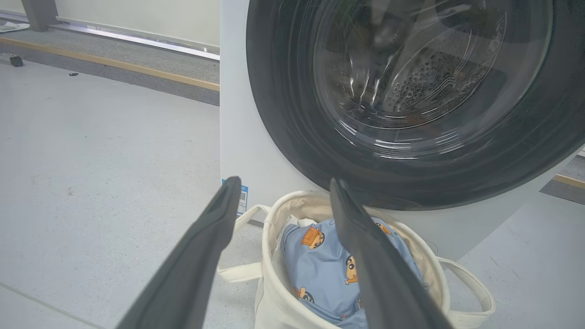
1. How much farther from the camera is the white washing machine at x=237, y=137 than the spot at x=421, y=160 in m? Roughly is fine.
about 0.08 meters
2. how far away is the washing machine door at x=283, y=114 from the camera in this shot
Measure in m. Roughly is fine.
about 0.37 meters
3. Which is at a greater distance from the camera, the spot at x=103, y=62 or the spot at x=241, y=139?
the spot at x=103, y=62
4. Estimate the extra distance from the camera to the spot at x=66, y=26 compared with the spot at x=509, y=281. Measure in m. Roughly is fine.
about 0.71 meters
5. How far off is the spot at x=112, y=245 from whoever took this picture in m? Roughly is fine.
about 0.49 meters
